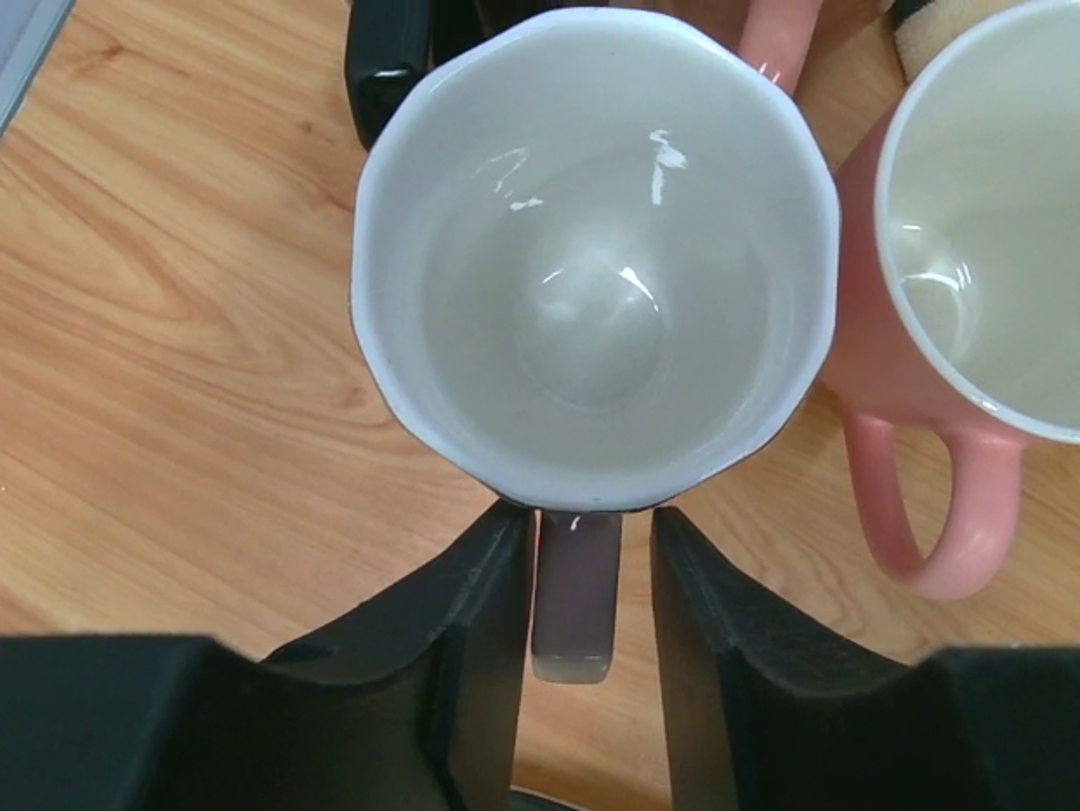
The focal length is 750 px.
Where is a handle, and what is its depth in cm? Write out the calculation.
Location: (573, 617)
Edge pixels: (536, 594), (616, 599)
Apparent size = √((616 - 536)² + (599 - 594)²) = 80 px
Real size ≈ 1.4 cm
Distance = focal length × real size / apparent size = 750 × 1.4 / 80 = 13.1 cm
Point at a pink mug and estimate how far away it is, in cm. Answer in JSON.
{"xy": [1075, 290], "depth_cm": 17.8}
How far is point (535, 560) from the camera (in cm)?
13.8
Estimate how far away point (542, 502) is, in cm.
11.8
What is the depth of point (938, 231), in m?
0.220
